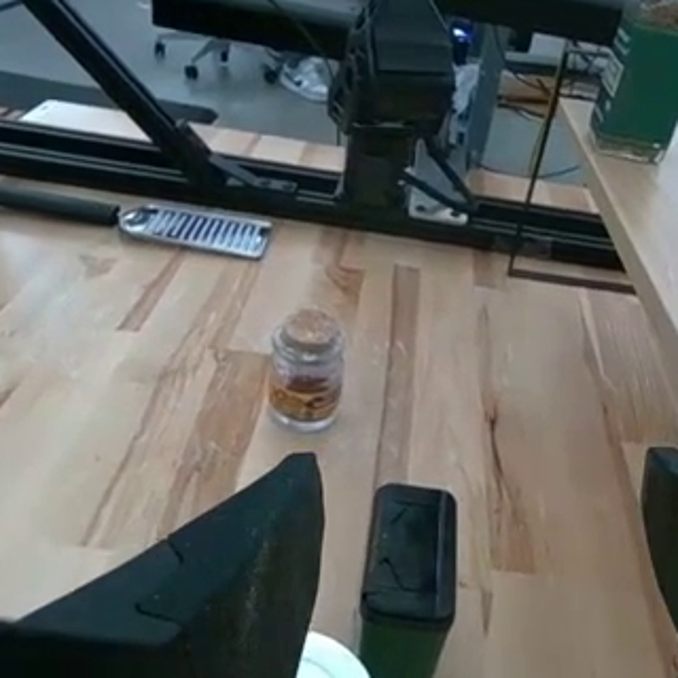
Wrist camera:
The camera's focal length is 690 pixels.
- What's the approach distance from the fingertips to the green-lidded jar at (668, 24)?
- The green-lidded jar at (668, 24) is 30.3 cm ahead.
- Sideways, where's the green-lidded jar at (668, 24) compared to the fingertips?
- Maybe 11.6 cm to the right.
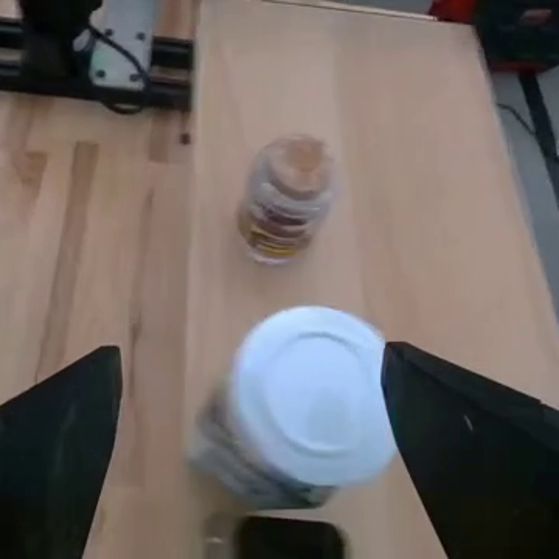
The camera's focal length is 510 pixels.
- What's the approach distance from the fingertips to the white lid?
- The white lid is 1.0 cm ahead.
- Sideways, where's the jar at (289, 199) compared to the fingertips?
- Maybe 2.4 cm to the right.
